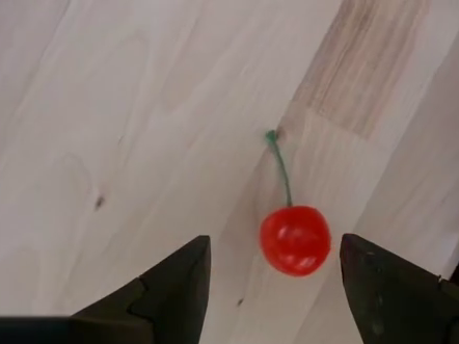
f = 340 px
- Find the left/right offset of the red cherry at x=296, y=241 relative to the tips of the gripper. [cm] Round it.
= 1 to the right
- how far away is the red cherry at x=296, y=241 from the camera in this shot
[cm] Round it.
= 12
